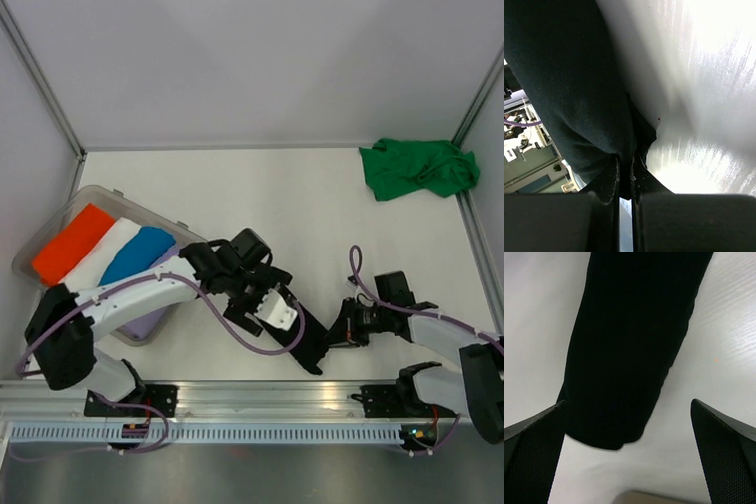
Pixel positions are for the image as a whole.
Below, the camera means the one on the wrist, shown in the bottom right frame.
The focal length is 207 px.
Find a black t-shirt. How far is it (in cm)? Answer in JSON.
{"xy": [627, 347], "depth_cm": 23.4}
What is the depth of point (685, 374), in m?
0.23
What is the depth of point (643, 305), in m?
0.21
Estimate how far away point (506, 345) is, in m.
0.29
